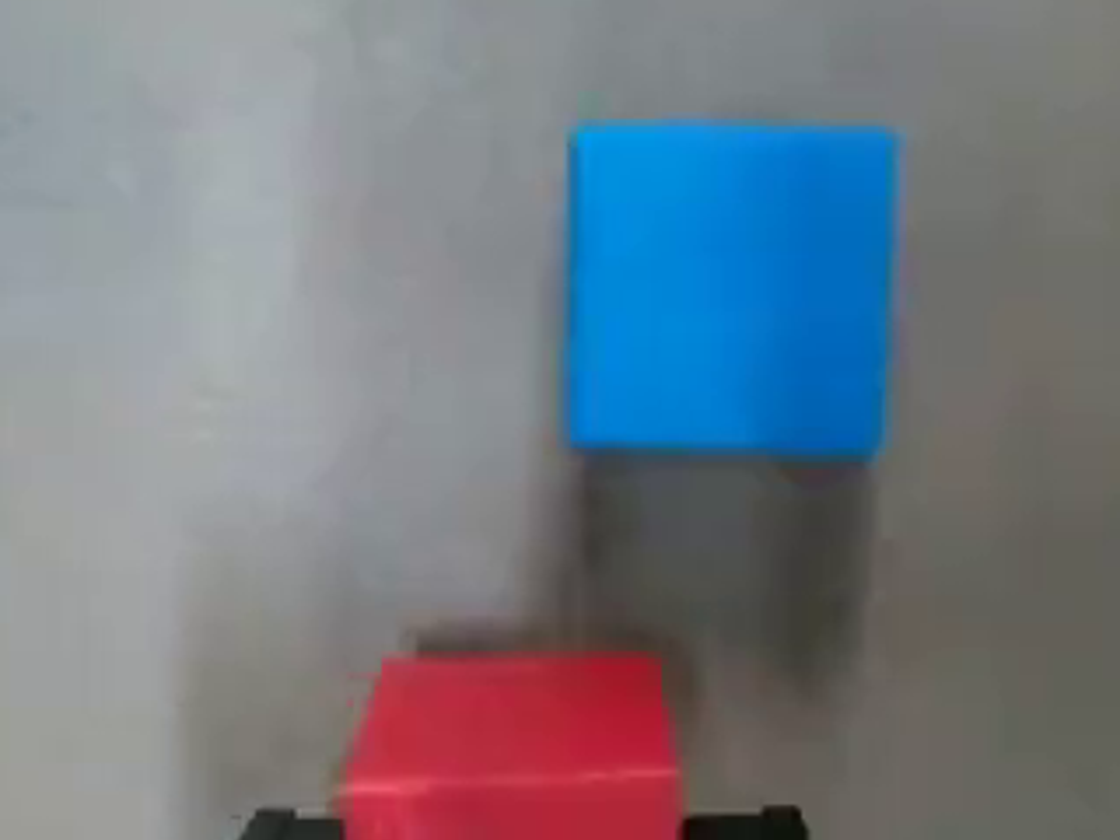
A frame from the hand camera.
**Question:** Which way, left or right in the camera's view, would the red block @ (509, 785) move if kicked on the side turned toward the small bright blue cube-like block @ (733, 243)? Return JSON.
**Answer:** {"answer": "left"}

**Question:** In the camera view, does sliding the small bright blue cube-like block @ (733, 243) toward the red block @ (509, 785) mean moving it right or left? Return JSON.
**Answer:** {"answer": "left"}

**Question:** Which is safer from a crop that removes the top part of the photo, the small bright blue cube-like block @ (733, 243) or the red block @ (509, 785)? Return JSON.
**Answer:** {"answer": "the red block"}

